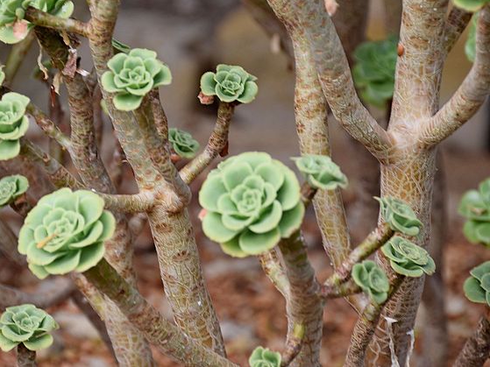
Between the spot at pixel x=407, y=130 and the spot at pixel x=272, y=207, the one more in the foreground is the spot at pixel x=272, y=207.
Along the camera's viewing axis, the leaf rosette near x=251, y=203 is 103 centimeters out.
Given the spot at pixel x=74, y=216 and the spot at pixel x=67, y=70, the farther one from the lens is the spot at pixel x=67, y=70.
